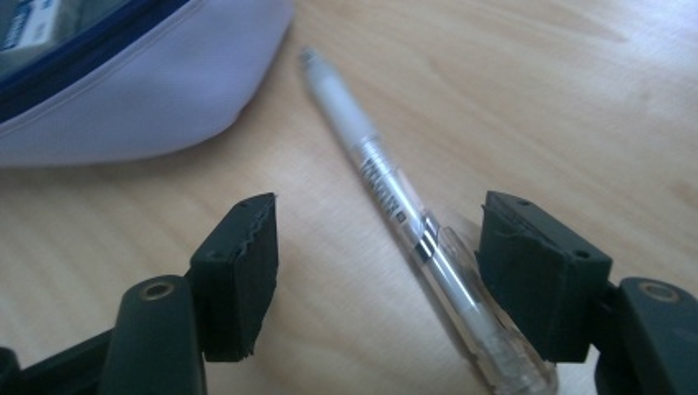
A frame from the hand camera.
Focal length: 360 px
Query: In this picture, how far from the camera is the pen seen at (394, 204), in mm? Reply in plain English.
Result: 111 millimetres or so.
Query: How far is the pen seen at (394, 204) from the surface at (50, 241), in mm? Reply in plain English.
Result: My estimate is 116 millimetres.
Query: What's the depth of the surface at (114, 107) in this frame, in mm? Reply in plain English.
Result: About 95 millimetres.
